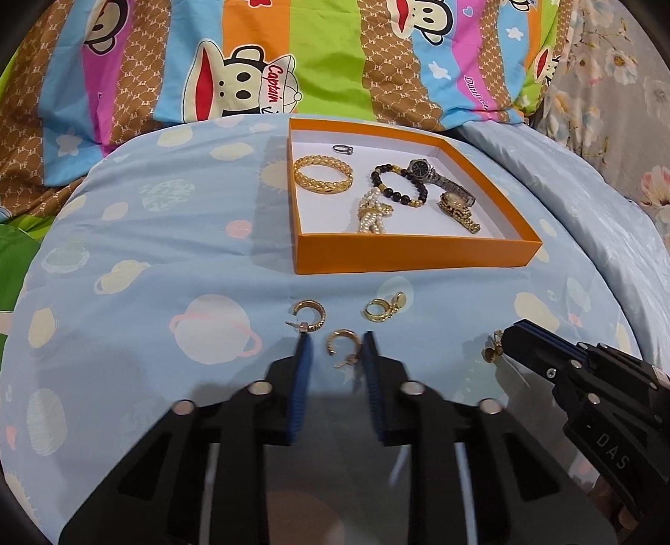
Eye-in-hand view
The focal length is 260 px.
[request] From the viewpoint of this shot, is the orange box at (415, 252) under 10 in away? True or false?
[reply] true
[request] Check whether the distance from the camera to point (460, 424) is below 6 in. True or false?
[reply] true
[request] How far off is the colourful cartoon-monkey pillow at (250, 59) from whoever took this picture? In inches, please.
[reply] 12.8 in
[request] Distance from camera: which is greater, point (267, 58) or point (259, 277)?
[reply] point (267, 58)
[request] Okay, how far behind point (409, 356) does point (192, 135) sit? In inches, please.
[reply] 5.4 in
[request] Camera-to-point (206, 68) range? In inches, please.
[reply] 11.9 in
[request] Given 2 in, is point (507, 330) nearer the camera than that? True or false?
[reply] false
